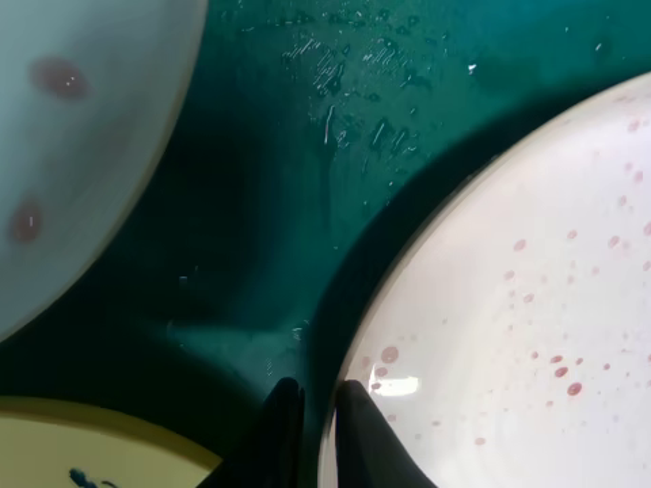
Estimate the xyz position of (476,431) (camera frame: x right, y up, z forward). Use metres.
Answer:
(0.043, -0.053, 0.125)

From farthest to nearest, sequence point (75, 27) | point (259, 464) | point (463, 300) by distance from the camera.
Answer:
point (463, 300)
point (75, 27)
point (259, 464)

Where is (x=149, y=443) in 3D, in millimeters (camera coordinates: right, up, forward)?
(-39, -44, 95)

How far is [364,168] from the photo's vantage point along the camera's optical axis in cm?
10.5

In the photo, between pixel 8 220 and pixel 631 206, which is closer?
pixel 8 220

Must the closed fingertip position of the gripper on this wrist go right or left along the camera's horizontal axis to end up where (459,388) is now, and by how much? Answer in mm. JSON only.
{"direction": "right", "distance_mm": 38}

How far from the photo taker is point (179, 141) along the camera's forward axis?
0.096 meters

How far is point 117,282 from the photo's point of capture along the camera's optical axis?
103 mm

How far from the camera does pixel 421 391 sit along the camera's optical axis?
11.7 cm

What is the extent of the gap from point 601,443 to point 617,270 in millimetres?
57

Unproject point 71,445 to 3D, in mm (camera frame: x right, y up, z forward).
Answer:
(-56, -44, 95)

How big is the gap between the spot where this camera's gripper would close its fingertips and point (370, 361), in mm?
22

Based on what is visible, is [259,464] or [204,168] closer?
[259,464]

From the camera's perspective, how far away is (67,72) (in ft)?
0.274

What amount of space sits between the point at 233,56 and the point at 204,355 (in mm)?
71

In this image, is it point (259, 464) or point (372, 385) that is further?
point (372, 385)

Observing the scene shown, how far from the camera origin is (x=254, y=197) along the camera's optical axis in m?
0.102

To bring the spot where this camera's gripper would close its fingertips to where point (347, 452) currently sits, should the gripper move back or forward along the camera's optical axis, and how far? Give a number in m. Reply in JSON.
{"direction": "back", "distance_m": 0.019}

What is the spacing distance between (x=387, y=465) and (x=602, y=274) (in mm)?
89

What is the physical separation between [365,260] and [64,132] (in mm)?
71

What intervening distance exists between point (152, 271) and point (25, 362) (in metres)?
0.039

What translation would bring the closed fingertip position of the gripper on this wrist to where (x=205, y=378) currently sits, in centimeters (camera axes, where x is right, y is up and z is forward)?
(-2.9, -0.1, 1.8)

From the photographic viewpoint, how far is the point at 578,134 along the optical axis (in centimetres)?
10.5

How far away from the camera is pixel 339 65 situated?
0.097m

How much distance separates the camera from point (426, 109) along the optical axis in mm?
103

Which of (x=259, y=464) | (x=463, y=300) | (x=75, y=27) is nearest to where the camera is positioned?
(x=259, y=464)

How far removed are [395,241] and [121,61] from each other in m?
0.071
